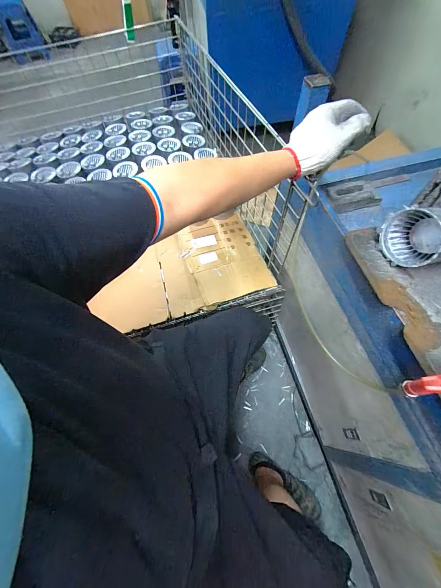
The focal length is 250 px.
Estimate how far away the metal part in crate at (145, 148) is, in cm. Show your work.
Opposite edges: (131, 149), (155, 148)
Real size ≈ 9.1 cm
Size in pixels = √((155 - 131)² + (149 - 148)²) = 24 px
Depth = focal length · real size / size in pixels = 250 · 9.1 / 24 = 94.8 cm
